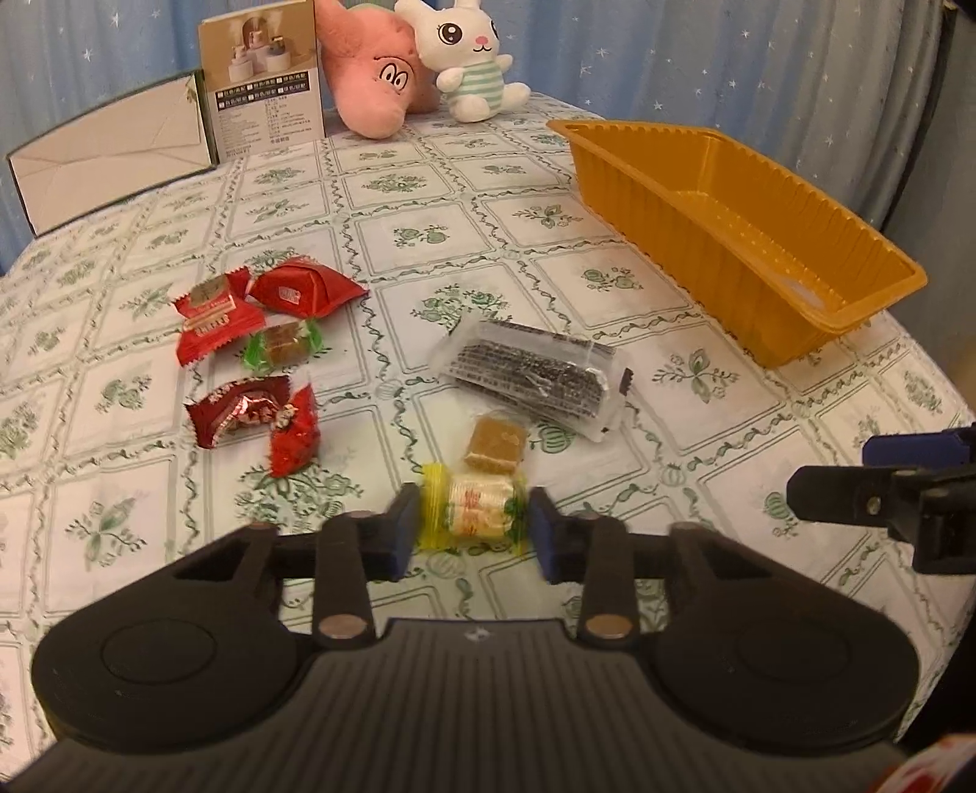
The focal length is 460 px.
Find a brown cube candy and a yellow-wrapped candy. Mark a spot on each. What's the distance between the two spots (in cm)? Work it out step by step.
Brown cube candy: pixel (496, 444), depth ≈ 17.4 cm
Yellow-wrapped candy: pixel (476, 513), depth ≈ 14.3 cm
Offset across the image ≈ 2.0 cm
Depth offset = 17.4 - 14.3 = 3.1 cm
Total distance = sqrt(offset across the image^2 + depth offset^2) = sqrt(2.0^2 + 3.1^2) = 3.7 cm
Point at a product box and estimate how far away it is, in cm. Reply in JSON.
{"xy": [263, 80], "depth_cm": 38.0}
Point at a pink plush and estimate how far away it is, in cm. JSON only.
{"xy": [373, 80], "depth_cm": 42.1}
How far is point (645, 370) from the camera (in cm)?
22.1
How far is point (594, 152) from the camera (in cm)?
27.2
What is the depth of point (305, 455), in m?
0.173
